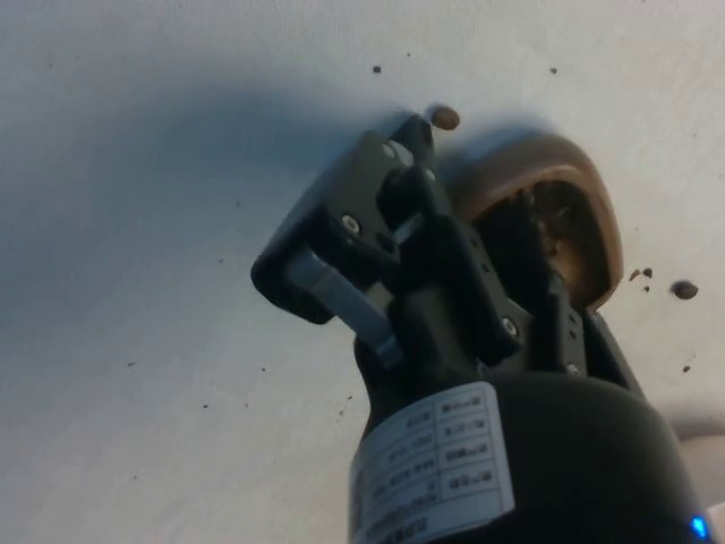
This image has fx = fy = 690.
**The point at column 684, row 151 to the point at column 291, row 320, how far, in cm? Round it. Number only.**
17

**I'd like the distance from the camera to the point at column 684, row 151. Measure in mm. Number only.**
268

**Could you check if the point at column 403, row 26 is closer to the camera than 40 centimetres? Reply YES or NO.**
YES

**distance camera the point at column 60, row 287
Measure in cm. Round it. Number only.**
27

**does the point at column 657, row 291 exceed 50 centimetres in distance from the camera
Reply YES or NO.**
NO

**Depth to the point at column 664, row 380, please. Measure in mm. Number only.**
366

